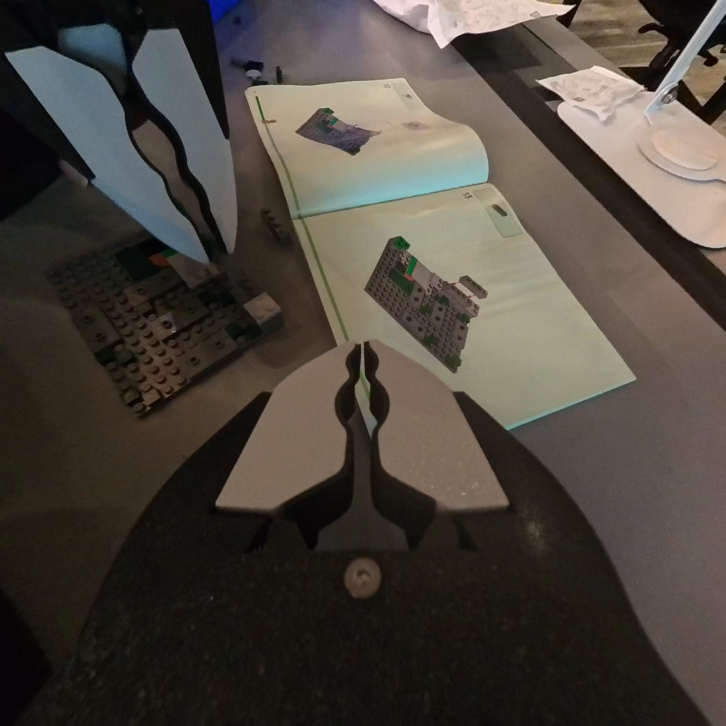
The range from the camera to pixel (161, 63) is 13.2 cm.
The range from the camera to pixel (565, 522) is 6.1 cm.
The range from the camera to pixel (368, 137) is 26.6 cm.
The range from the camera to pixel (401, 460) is 7.3 cm.
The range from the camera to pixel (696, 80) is 193.2 cm.
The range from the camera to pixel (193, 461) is 7.3 cm.
